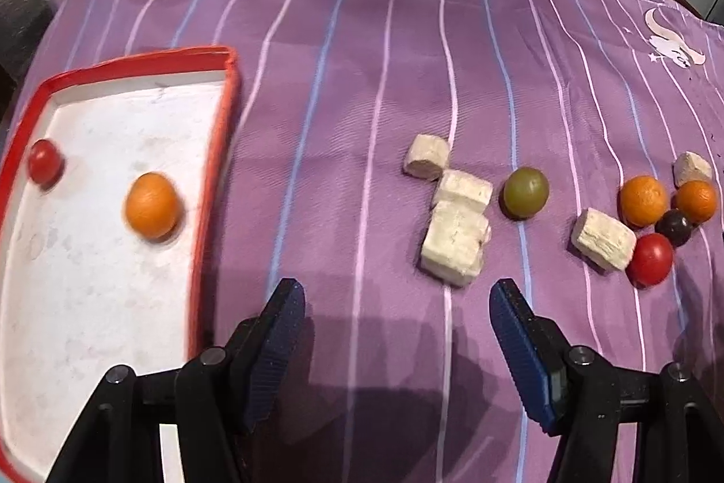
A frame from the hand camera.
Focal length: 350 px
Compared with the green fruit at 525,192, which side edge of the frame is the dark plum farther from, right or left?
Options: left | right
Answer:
left
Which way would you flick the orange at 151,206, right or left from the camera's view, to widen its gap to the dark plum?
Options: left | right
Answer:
left
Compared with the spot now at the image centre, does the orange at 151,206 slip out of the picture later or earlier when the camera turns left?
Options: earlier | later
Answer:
later
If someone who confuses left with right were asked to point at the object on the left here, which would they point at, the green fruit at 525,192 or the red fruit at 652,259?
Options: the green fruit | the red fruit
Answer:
the red fruit
